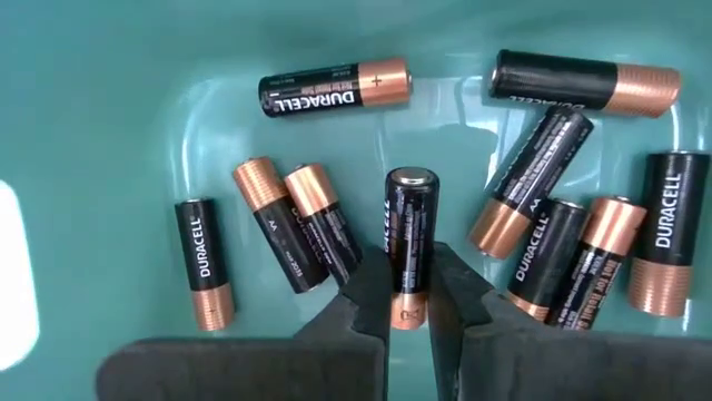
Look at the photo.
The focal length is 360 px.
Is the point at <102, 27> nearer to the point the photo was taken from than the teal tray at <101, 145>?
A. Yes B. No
A

